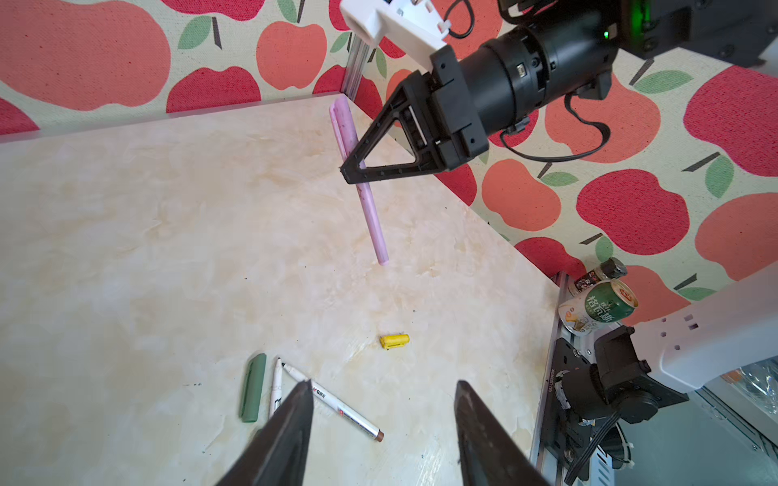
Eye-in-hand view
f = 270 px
Printing this photo line by line beginning at the top, would the lilac cap at (345,126) start printing later than the dark green cap at (252,387)?

No.

Someone directly in front of the camera, looking back at it, wants to face the dark green cap at (252,387). Should they turn left or right?

Right.

Suppose the wrist-camera picture is spun 180 degrees. Of the lilac cap at (345,126) or the dark green cap at (252,387), which ends up closer to the image's top?

The dark green cap.

